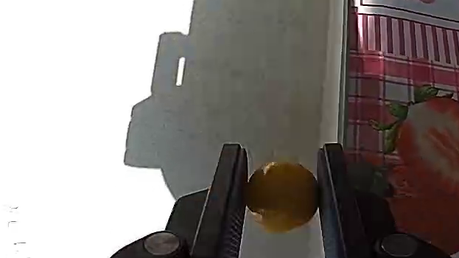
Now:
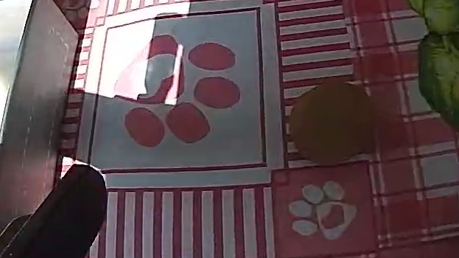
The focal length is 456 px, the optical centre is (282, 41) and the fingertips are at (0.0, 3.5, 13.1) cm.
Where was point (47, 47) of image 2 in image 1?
out of view
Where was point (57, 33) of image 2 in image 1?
out of view
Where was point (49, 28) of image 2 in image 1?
out of view
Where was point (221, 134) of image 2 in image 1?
[441, 3]
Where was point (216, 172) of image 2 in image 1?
[442, 20]
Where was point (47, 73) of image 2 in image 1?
out of view
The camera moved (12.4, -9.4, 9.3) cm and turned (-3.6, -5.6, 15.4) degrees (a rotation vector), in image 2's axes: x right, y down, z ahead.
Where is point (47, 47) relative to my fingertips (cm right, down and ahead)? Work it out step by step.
Match in image 1: out of view, so can't triangulate
Estimated depth ≈ 15.1 cm
Right of the camera ≈ -8.6 cm
Down from the camera ≈ 0.2 cm
Offset = (right, down, depth) - fingertips = (-8.6, 0.2, 15.1) - (0.0, 3.5, 13.1) = (-8.6, -3.3, 2.0) cm
Between the fingers? no
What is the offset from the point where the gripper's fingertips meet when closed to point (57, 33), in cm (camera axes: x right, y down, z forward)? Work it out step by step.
Match in image 1: out of view, so can't triangulate
Estimated depth ≈ 15.8 cm
Right of the camera ≈ -8.6 cm
Down from the camera ≈ -0.3 cm
Offset = (right, down, depth) - fingertips = (-8.6, -0.3, 15.8) - (0.0, 3.5, 13.1) = (-8.6, -3.8, 2.7) cm
Between the fingers? no
